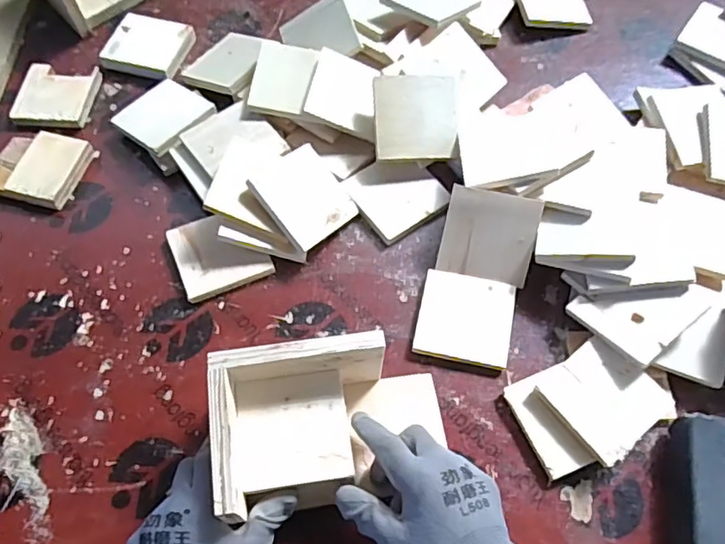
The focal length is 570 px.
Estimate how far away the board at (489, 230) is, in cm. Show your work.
Endpoints: (444, 225), (535, 246)
Real size: about 9.4 cm
Apparent size = sqrt((535 - 444)^2 + (246 - 225)^2) = 93 px
Distance = focal length * real size / apparent size = 570 * 9.4 / 93 = 57.6 cm
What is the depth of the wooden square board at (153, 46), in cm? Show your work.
Endpoints: (108, 38), (188, 55)
Real size: about 10.0 cm
Apparent size = sqrt((188 - 108)^2 + (55 - 38)^2) = 82 px
Distance = focal length * real size / apparent size = 570 * 10.0 / 82 = 69.5 cm
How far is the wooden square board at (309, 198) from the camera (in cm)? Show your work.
Endpoints: (274, 159), (332, 234)
Real size: about 9.7 cm
Apparent size = sqrt((332 - 274)^2 + (234 - 159)^2) = 95 px
Distance = focal length * real size / apparent size = 570 * 9.7 / 95 = 58.2 cm
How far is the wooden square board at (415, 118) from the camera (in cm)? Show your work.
Endpoints: (415, 75), (416, 161)
Real size: about 9.3 cm
Apparent size = sqrt((416 - 415)^2 + (161 - 75)^2) = 86 px
Distance = focal length * real size / apparent size = 570 * 9.3 / 86 = 61.6 cm
